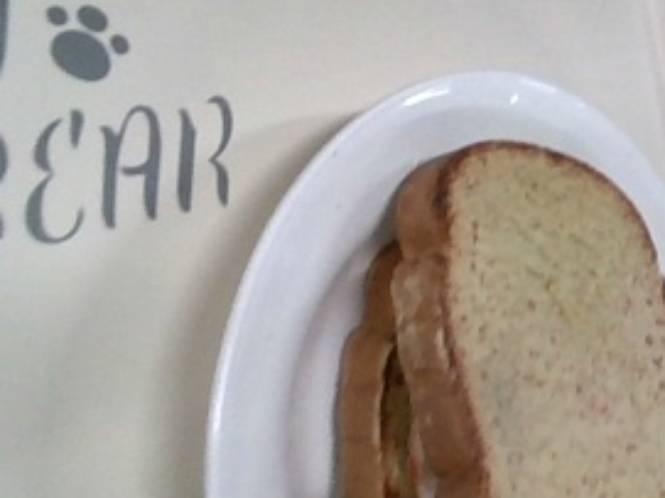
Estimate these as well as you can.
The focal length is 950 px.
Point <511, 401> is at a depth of 24.1 centimeters.
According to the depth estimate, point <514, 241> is 26.4 centimeters from the camera.
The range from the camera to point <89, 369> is 24.0 centimeters.
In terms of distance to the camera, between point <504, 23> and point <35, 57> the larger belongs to point <504, 23>.
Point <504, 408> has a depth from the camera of 23.9 centimeters.
